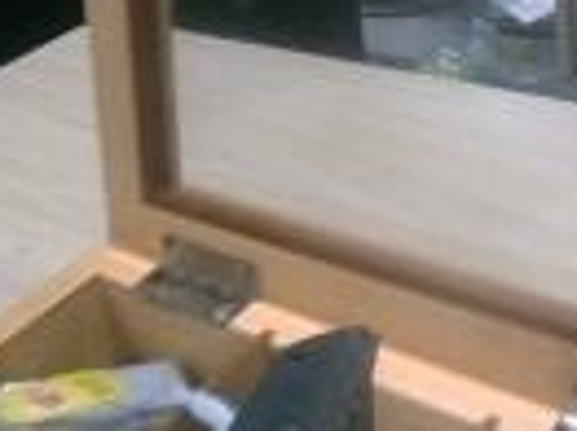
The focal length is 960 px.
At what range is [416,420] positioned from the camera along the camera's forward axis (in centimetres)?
22.4

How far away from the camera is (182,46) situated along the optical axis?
0.919 feet

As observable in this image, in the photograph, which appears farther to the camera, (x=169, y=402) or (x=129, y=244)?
(x=129, y=244)

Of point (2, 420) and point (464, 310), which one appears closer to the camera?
point (464, 310)

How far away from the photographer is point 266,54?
0.270 m

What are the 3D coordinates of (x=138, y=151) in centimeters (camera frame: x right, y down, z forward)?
(-4.0, -1.7, 28.9)

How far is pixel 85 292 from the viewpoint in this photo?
29.4 cm

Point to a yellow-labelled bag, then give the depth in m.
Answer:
[68, 393], 0.265 m

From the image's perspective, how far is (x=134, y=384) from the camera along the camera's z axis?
10.49 inches

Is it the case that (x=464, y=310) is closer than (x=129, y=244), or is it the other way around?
(x=464, y=310)

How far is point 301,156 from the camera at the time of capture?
0.265 meters

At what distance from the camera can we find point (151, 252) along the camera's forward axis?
29.4 cm

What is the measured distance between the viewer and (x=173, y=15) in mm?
278

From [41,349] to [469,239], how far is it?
129 mm

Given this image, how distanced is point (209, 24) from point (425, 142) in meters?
0.072

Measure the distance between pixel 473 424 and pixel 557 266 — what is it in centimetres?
4.2

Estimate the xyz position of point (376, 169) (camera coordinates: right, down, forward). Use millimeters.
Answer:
(23, -12, 250)

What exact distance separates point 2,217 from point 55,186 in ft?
0.099
